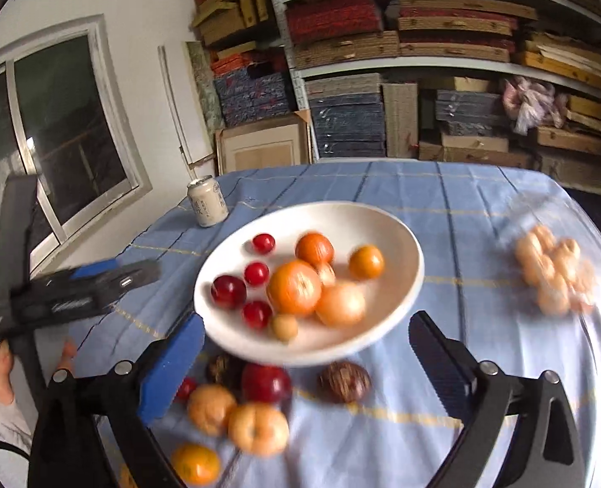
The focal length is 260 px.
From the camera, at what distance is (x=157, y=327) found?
285 mm

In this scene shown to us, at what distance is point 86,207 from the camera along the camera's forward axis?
0.975 meters

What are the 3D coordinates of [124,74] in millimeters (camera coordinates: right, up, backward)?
(-957, 907, -907)

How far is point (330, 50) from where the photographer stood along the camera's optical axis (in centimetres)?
97.1

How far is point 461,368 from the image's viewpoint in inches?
2.48

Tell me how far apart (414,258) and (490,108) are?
3.757ft

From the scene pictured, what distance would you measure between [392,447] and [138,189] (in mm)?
1532

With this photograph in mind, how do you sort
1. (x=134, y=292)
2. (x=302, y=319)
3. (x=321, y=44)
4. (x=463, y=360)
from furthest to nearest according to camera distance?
(x=321, y=44) > (x=134, y=292) > (x=302, y=319) > (x=463, y=360)

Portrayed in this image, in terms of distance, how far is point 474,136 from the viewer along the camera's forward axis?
0.917 meters

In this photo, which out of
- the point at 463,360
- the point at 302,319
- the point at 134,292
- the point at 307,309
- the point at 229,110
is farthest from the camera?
the point at 229,110

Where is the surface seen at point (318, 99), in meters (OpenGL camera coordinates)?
(0.092, 0.758, -1.200)

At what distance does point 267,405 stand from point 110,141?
1.512 m

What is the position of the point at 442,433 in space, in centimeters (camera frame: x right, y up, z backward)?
(10.4, -14.1, -12.9)

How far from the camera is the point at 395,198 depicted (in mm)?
425

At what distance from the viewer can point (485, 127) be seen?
0.870 metres

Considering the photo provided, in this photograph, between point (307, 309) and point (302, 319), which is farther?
point (302, 319)

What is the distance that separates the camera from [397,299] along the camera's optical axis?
0.711 ft

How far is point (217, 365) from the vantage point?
20.1 cm

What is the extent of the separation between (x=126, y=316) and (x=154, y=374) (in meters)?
0.334

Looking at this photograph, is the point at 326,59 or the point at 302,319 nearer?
the point at 302,319

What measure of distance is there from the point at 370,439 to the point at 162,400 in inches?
6.05

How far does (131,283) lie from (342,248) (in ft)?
0.814

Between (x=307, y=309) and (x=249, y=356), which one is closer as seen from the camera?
(x=249, y=356)
